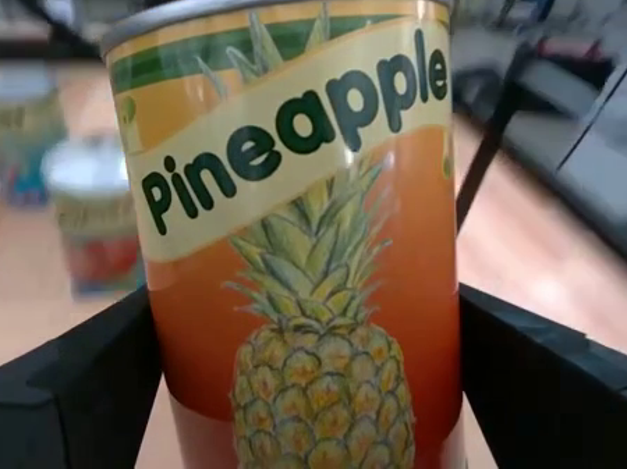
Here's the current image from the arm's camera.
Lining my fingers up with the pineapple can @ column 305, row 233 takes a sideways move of 0.5 cm left.
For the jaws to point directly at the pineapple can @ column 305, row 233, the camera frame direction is up.
